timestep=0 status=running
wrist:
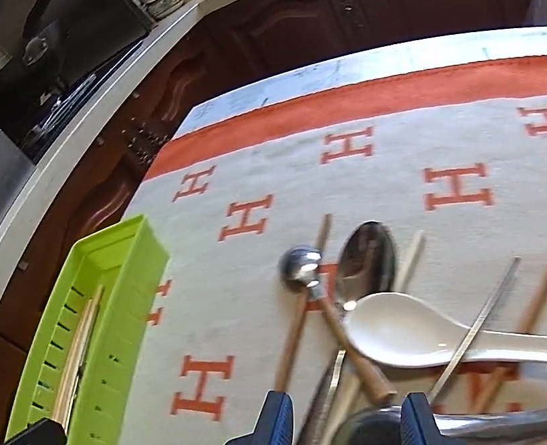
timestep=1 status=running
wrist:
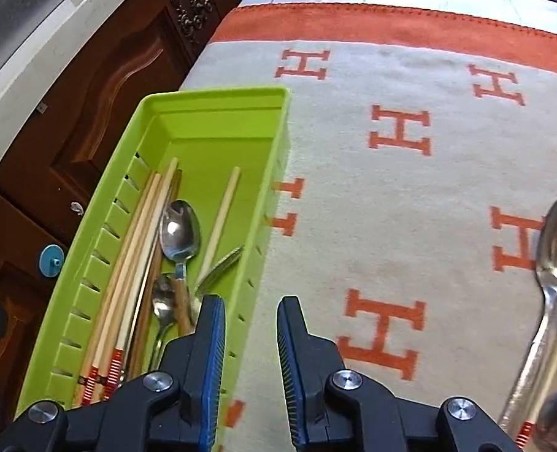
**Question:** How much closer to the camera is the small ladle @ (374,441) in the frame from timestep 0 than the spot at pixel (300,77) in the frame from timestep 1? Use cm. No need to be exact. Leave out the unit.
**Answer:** 15

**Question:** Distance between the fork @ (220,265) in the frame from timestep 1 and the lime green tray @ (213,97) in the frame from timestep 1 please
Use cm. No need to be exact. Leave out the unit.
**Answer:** 12

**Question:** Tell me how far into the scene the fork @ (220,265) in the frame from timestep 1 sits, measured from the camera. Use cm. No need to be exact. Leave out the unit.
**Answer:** 23

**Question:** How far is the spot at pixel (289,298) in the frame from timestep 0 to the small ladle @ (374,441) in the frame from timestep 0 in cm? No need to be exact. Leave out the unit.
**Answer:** 13

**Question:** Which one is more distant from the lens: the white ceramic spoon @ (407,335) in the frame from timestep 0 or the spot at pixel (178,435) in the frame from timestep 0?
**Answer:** spot at pixel (178,435) in the frame from timestep 0

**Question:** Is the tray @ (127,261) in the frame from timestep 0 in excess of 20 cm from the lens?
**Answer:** Yes.

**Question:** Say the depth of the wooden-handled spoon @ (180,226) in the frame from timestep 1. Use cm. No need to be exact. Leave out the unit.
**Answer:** 24

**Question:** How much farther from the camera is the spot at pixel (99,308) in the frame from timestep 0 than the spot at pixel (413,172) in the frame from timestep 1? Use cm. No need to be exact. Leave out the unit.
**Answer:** 14

